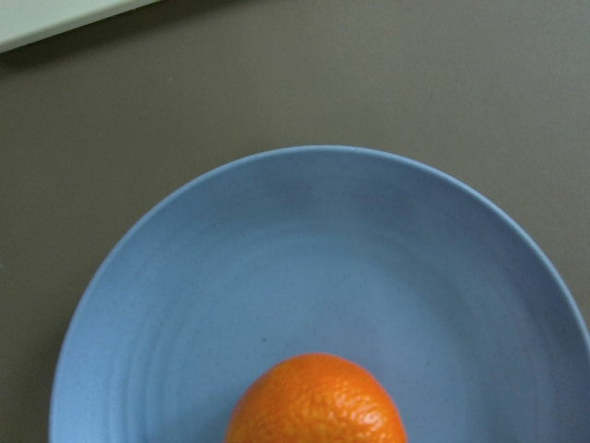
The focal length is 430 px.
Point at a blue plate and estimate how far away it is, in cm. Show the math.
Pixel: (357, 254)
Opposite edges: (85, 294), (570, 294)
Size in the image = 570 - 85 = 485 px
True size: about 20.8 cm
Distance from the camera = focal length * true size / size in the image = 430 * 20.8 / 485 = 18.4 cm
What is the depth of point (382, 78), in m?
0.22
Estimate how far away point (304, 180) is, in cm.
19.3
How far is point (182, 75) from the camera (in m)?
0.23
